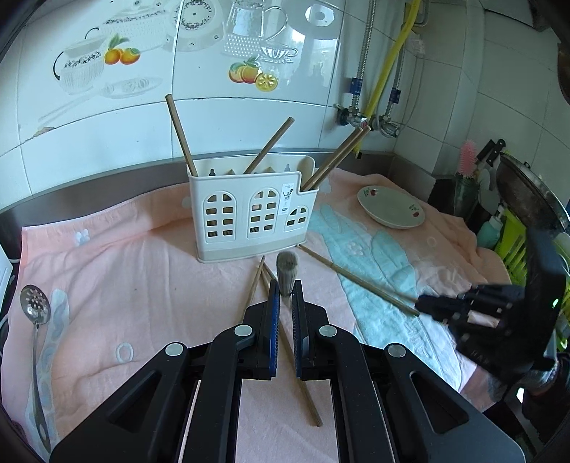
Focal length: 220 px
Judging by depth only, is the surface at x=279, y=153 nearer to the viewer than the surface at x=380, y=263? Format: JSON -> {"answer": false}
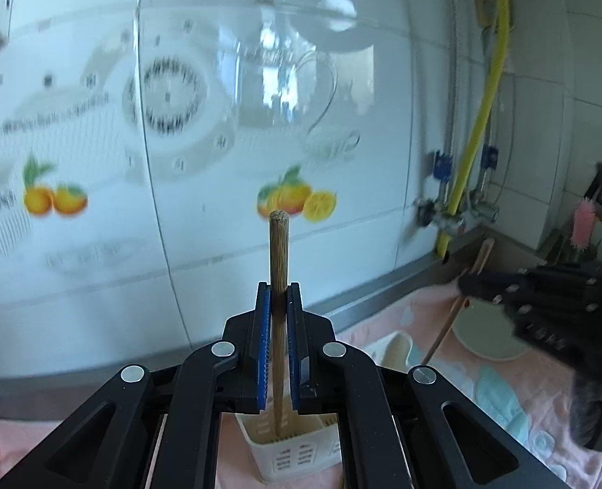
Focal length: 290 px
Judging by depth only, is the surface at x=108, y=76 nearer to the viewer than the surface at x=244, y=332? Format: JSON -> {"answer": false}
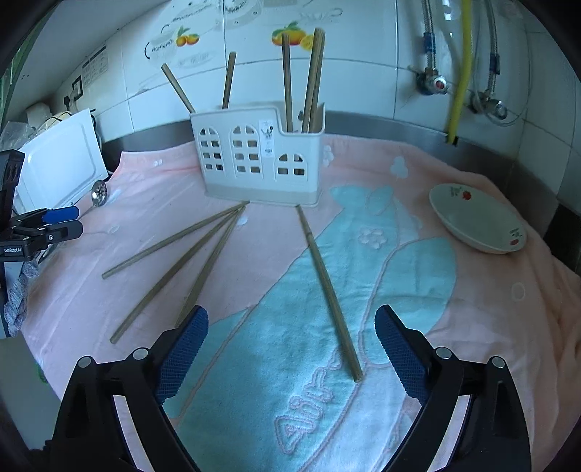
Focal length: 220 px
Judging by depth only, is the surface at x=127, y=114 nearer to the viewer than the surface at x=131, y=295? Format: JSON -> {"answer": false}
